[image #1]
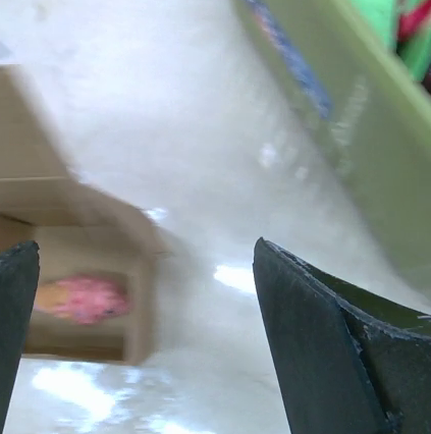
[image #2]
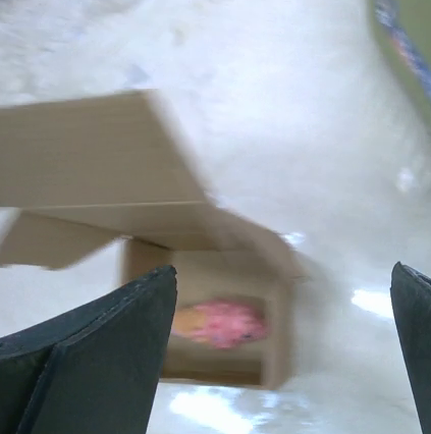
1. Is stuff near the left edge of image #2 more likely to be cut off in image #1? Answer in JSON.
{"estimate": "yes"}
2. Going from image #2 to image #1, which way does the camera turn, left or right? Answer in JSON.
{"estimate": "right"}
